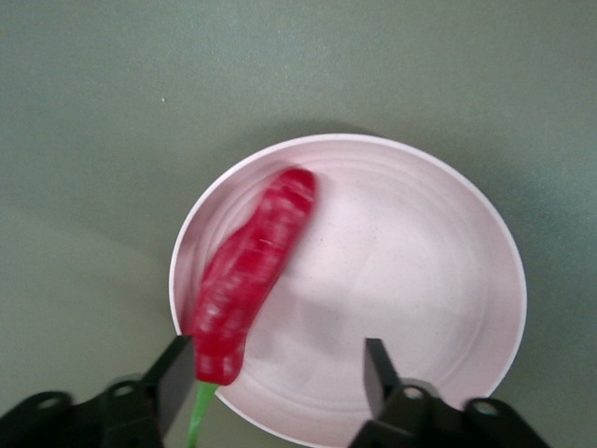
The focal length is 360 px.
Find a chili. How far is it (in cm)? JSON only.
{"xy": [250, 274], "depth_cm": 19.9}
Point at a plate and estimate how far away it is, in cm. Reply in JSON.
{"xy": [420, 280], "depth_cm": 21.3}
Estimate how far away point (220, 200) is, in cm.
20.1
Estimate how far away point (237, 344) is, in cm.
20.8
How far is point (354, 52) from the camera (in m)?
0.188
